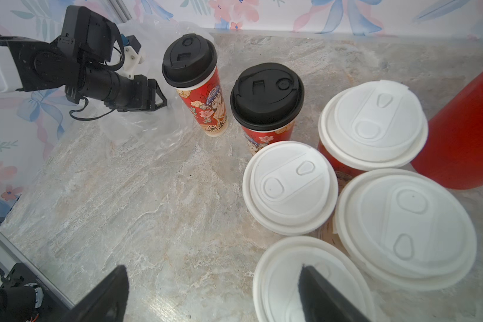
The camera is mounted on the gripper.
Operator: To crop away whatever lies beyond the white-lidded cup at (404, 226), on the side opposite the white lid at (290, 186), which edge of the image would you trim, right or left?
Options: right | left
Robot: right
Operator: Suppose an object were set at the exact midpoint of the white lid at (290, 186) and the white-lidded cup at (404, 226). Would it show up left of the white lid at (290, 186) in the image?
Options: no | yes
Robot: no
